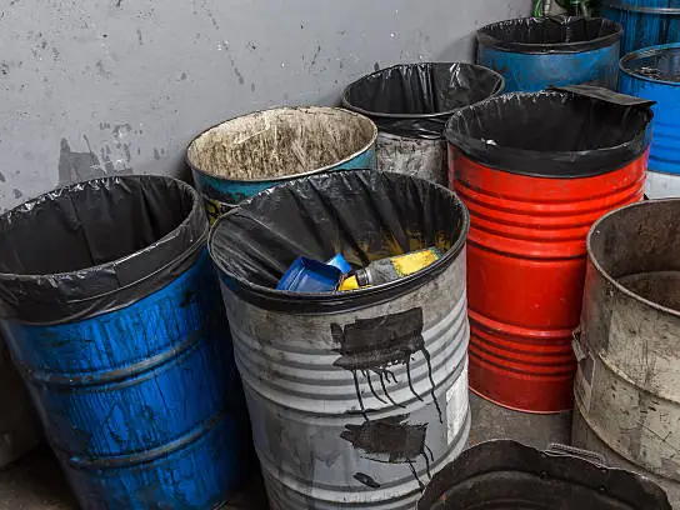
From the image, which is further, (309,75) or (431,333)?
(309,75)

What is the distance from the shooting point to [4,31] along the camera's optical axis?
1776 millimetres

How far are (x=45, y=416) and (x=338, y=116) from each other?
135 cm

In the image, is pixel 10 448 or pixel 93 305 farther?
pixel 10 448

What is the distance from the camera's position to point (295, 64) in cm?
249

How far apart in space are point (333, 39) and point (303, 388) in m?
1.60

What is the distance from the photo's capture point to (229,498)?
2074mm

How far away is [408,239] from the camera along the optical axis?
1.88 metres

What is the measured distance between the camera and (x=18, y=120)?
1.87 metres

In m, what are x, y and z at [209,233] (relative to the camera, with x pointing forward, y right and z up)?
(1.67, -0.33, 0.05)

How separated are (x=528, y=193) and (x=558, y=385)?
2.35 feet

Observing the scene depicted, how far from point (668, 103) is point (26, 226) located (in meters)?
2.18

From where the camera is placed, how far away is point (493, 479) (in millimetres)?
1502

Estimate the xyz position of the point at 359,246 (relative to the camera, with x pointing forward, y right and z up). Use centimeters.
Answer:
(192, 6, 2)

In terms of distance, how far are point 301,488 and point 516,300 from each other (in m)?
0.91

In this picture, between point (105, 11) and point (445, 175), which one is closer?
point (105, 11)

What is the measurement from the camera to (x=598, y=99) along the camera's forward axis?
2.15 meters

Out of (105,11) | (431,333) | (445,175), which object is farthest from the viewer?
(445,175)

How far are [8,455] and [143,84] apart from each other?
132 cm

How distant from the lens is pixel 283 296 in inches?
52.4

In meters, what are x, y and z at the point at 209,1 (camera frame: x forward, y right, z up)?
(2.15, -0.42, 0.82)

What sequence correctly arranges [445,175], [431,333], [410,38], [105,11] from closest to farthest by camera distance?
[431,333]
[105,11]
[445,175]
[410,38]

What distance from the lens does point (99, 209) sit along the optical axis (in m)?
1.97
